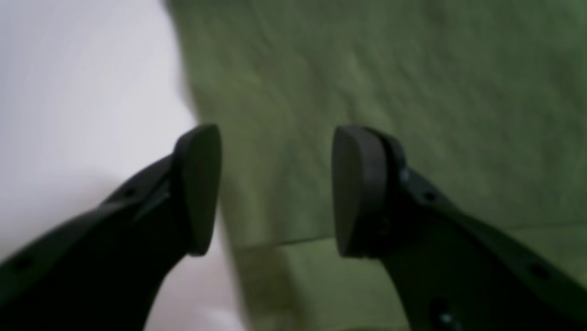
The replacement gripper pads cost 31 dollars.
Q1. Give me the range from the camera to the T-shirt located at column 422, row 76.
A1. 7.1 inches

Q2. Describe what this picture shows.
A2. A blurry close-up shows two dark gripper fingers over a piece of greenish-grey fabric with a visible seam or fold, lying on a pale surface.

Q3. How far into the scene is the surface at column 312, row 69, counting from the camera?
A3. 7.6 inches

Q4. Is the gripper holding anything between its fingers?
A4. Nothing clearly held

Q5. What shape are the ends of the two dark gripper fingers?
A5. They are blunt with rounded corners.

Q6. What depth would a depth sensor at the camera report for the surface at column 205, row 322?
A6. 6.8 inches

Q7. How far does the surface at column 142, row 119 lie from the point of view of this shot?
A7. 8.3 inches

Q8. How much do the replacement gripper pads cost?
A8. 31 dollars

